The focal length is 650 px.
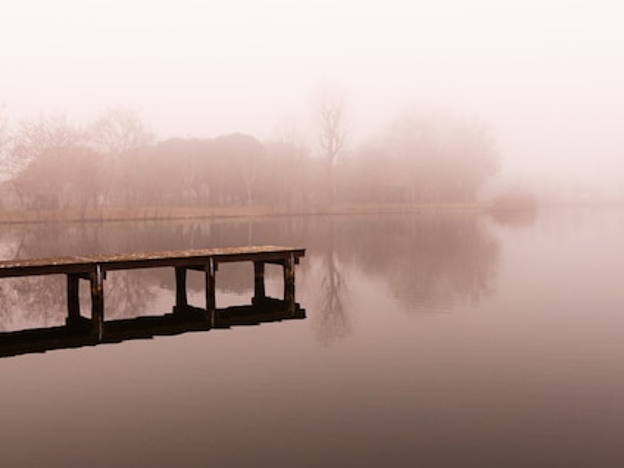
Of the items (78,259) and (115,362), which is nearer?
(115,362)

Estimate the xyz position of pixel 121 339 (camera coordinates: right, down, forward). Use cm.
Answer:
(-521, 288, 1843)

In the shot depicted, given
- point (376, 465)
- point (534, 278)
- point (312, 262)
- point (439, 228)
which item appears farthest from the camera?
point (439, 228)

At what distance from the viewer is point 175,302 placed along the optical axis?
24.3m

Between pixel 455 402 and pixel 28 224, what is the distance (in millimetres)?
74514

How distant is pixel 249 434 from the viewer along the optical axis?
424 inches

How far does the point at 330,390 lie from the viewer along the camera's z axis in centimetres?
1310

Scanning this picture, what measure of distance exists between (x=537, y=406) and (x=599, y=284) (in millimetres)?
17307

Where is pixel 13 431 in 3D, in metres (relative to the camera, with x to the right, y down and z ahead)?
(-5.00, 3.33, 11.48)

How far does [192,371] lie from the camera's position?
14.8 meters

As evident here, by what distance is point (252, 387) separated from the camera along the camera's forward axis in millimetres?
13475

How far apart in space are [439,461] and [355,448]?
51.8 inches

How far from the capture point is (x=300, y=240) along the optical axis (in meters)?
50.7

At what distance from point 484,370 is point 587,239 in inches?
1561

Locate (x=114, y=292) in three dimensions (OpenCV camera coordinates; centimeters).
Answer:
(-810, 238, 2758)

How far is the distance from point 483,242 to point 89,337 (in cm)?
3422

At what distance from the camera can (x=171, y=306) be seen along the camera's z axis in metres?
23.5

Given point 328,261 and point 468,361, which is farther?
point 328,261

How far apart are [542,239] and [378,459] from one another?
44.3 metres

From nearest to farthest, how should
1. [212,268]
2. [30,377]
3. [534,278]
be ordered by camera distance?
[30,377]
[212,268]
[534,278]

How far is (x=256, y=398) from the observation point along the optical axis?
1280 cm

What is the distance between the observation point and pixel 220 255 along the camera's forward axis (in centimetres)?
2291

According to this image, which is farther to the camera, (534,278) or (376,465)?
(534,278)
